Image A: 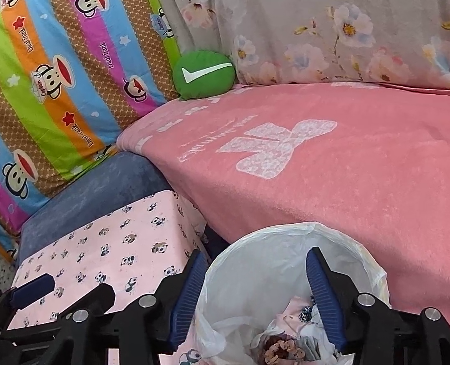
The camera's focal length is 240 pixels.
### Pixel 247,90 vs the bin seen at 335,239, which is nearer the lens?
bin seen at 335,239

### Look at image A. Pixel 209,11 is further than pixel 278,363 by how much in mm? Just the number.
685

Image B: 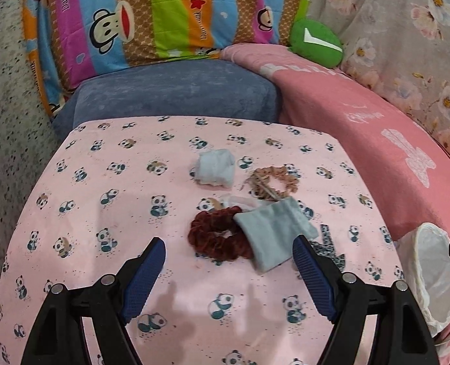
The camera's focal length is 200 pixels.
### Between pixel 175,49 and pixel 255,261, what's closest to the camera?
pixel 255,261

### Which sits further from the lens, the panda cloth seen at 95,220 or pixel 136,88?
pixel 136,88

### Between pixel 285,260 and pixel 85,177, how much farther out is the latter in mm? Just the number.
61

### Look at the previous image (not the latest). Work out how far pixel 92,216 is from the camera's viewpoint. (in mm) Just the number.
756

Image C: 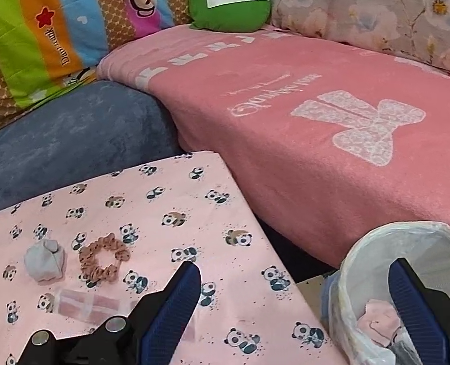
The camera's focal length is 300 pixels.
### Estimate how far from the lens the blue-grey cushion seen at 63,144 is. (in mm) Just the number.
652

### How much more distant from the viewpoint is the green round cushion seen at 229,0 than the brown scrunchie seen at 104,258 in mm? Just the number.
663

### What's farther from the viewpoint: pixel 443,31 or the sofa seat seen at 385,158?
pixel 443,31

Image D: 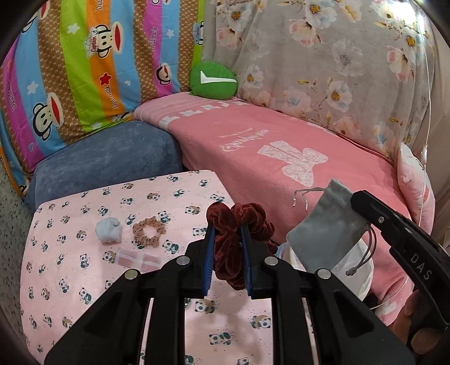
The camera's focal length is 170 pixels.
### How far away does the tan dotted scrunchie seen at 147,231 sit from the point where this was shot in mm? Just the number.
335

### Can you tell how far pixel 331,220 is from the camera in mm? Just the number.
138

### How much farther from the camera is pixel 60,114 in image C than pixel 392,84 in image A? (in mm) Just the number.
152

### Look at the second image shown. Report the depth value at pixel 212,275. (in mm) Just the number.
205

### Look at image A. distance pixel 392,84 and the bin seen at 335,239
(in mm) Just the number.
698

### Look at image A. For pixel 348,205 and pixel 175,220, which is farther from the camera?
pixel 175,220

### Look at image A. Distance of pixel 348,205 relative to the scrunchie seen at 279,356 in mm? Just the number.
284

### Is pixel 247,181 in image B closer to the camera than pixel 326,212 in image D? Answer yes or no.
No

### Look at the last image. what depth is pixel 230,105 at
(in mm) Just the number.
983

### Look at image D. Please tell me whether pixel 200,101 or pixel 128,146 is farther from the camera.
pixel 200,101

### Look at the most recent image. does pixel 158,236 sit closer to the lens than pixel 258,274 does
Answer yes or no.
No

